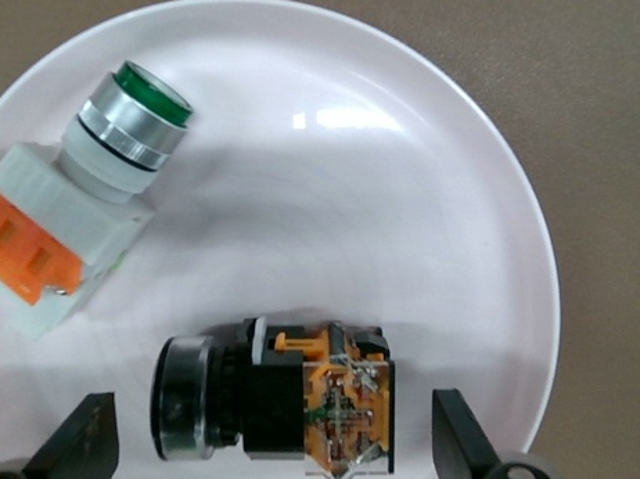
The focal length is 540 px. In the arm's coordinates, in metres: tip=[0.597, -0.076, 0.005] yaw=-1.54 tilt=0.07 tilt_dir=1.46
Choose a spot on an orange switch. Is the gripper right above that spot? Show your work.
Orange switch: at (274, 391)
Going straight down, the gripper lands at: (273, 400)
Offset right in the picture ≈ 0.002 m
Offset up in the picture ≈ 0.010 m
Picture right, in the arm's axes = (cos(yaw), sin(yaw)) = (cos(-1.54), sin(-1.54)) = (0.031, -1.000)
Picture up, in the arm's axes = (-sin(yaw), cos(yaw)) = (1.000, 0.031)
Move = offset right × picture right + offset up × picture up = 0.002 × (0.031, -1.000) + 0.010 × (1.000, 0.031) = (0.010, -0.002) m
New position = tip + move = (0.597, -0.076) + (0.010, -0.002) = (0.607, -0.078) m
Length of the move = √(0.010² + (-0.002)²) = 0.010 m
Lined up (within 0.02 m)? 0.010 < 0.02, so yes
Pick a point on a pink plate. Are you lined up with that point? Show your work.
Pink plate: at (419, 191)
Going straight down, the gripper lands at: (273, 400)
Offset right in the picture ≈ 0.044 m
Offset up in the picture ≈ 0.063 m
Picture right, in the arm's axes = (cos(yaw), sin(yaw)) = (cos(-1.54), sin(-1.54)) = (0.031, -1.000)
Picture up, in the arm's axes = (-sin(yaw), cos(yaw)) = (1.000, 0.031)
Move = offset right × picture right + offset up × picture up = 0.044 × (0.031, -1.000) + 0.063 × (1.000, 0.031) = (0.064, -0.042) m
New position = tip + move = (0.597, -0.076) + (0.064, -0.042) = (0.661, -0.118) m
Length of the move = √(0.064² + (-0.042)²) = 0.077 m
Lined up (within 0.02 m)? 0.077 ≥ 0.02, so no
